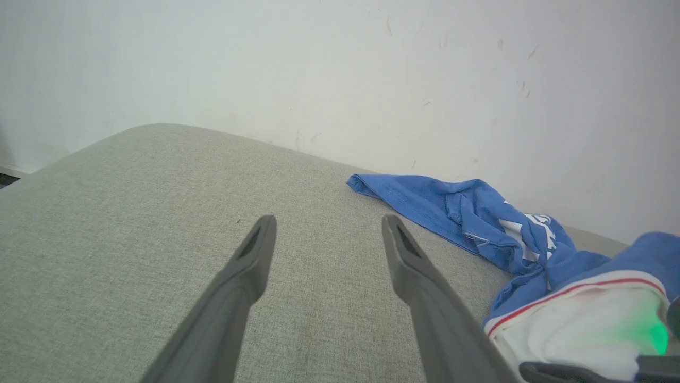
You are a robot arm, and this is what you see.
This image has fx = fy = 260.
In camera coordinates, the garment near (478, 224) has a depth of 30 cm.
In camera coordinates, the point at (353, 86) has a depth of 51 cm.
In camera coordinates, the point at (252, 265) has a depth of 8 cm.
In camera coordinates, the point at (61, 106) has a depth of 57 cm.
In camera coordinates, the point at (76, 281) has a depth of 18 cm.
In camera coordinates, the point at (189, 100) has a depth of 55 cm.
